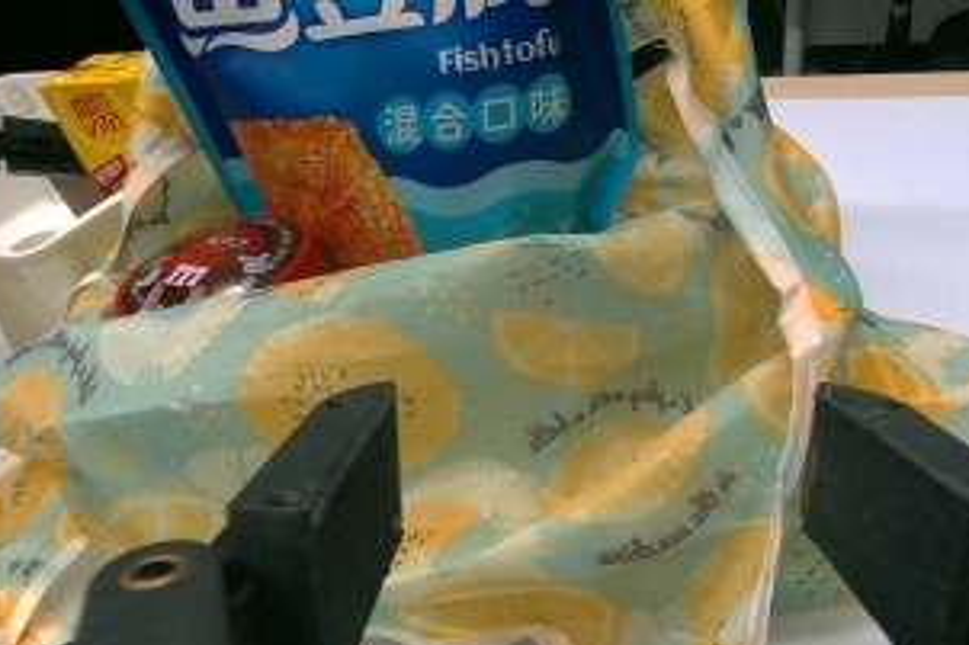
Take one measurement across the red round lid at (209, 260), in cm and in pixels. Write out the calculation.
Actual size ~ 6.3 cm
Edges: (123, 279), (314, 238)
Size in pixels = sqrt((314 - 123)**2 + (279 - 238)**2) = 195 px
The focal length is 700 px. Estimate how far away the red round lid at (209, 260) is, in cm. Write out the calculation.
Distance = focal length * actual size / size in pixels = 700 * 6.3 / 195 = 22.6 cm
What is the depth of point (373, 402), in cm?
9.5
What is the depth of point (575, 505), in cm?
15.1
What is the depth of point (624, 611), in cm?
15.9
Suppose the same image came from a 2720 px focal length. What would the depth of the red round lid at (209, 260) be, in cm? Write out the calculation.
Distance = focal length * actual size / size in pixels = 2720 * 6.3 / 195 = 87.9 cm
